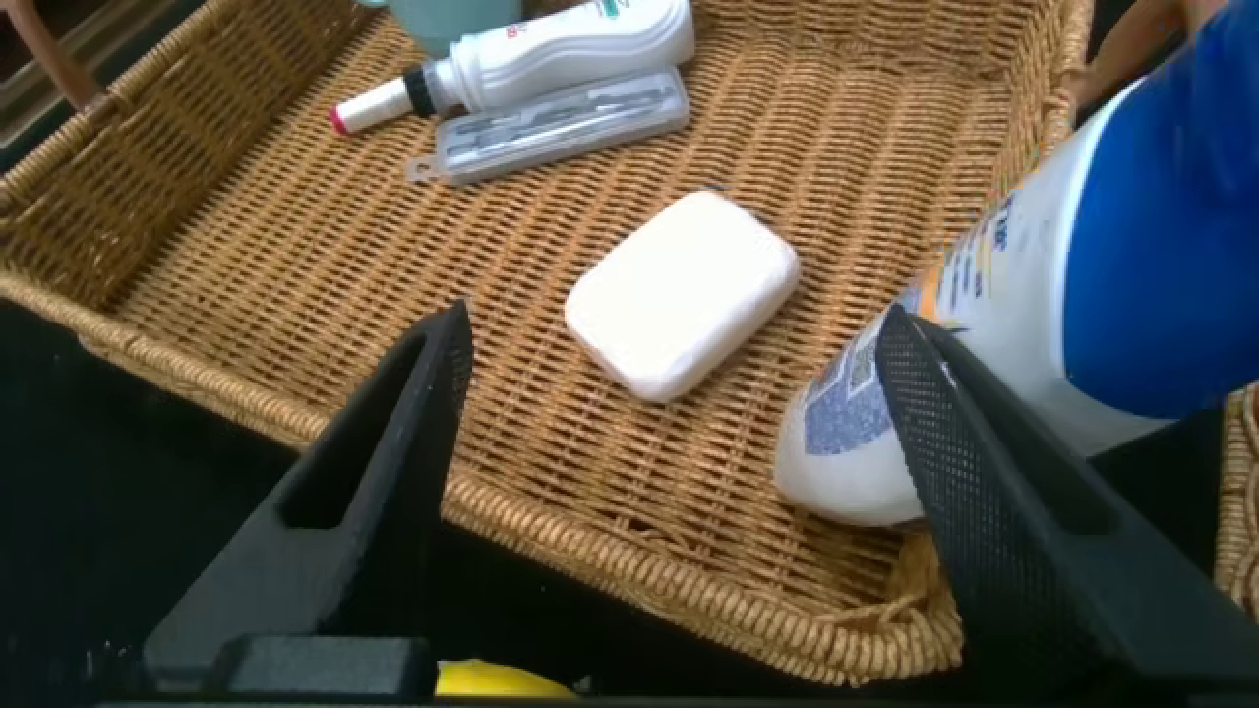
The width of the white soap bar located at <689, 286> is 8.2 centimeters.
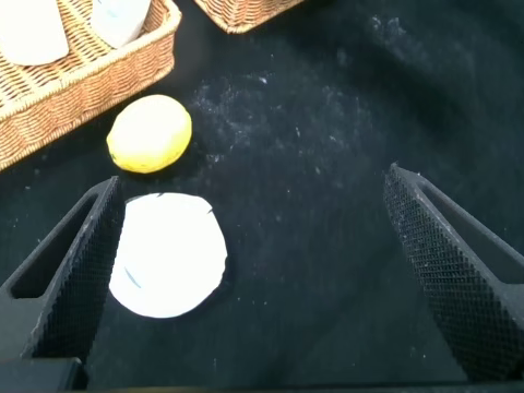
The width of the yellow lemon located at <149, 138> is 8.0 centimeters.
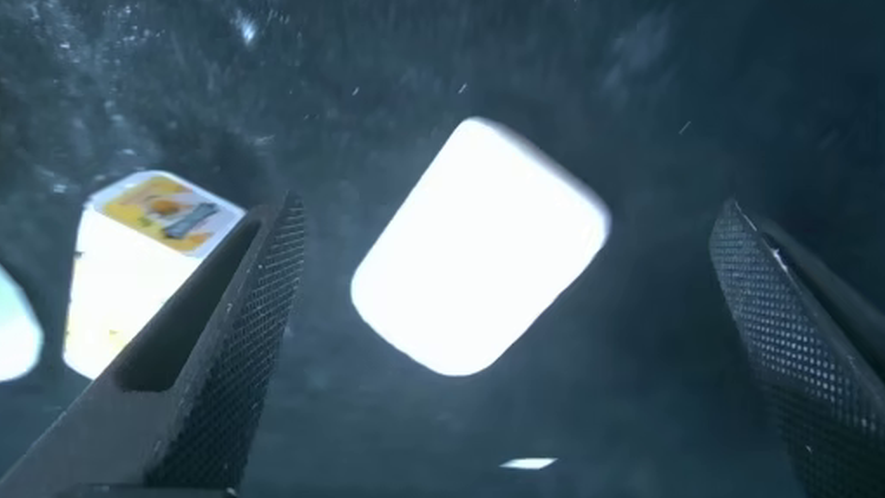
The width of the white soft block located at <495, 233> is 5.9 centimeters.
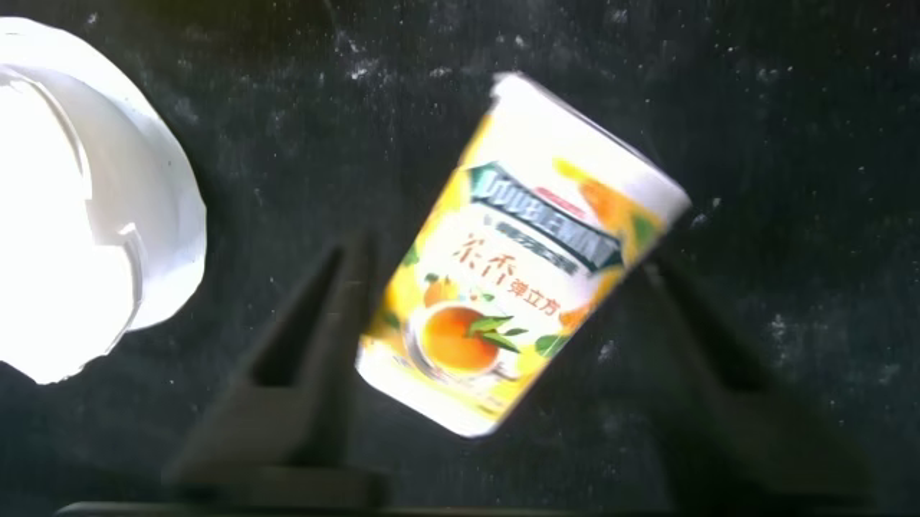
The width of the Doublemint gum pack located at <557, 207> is 4.0 centimeters.
